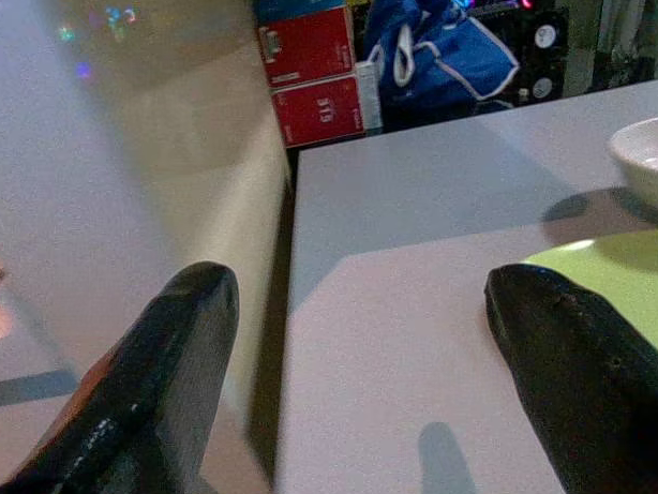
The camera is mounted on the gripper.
[request] Which one is closer to the lens, the spot at pixel (534, 47) or the spot at pixel (459, 228), in this image?
[reply] The spot at pixel (459, 228)
[request] Check if the spot at pixel (529, 234) is closer to camera than the spot at pixel (6, 144). Reply YES or NO.
[reply] NO
[request] I'd like the distance from the camera to the spot at pixel (367, 256). Give it in centimetres.
[reply] About 41.2 centimeters
[request] Find the depth of the spot at pixel (376, 292). Give it in centimetres.
[reply] About 35.8 centimeters
[request] The spot at pixel (29, 19) is how far from the camera in centimetres?
[reply] About 15.6 centimeters
[request] Roughly how far is the spot at pixel (534, 47) from the spot at pixel (367, 256) in the actual scene in centimetres?
[reply] About 87.3 centimeters
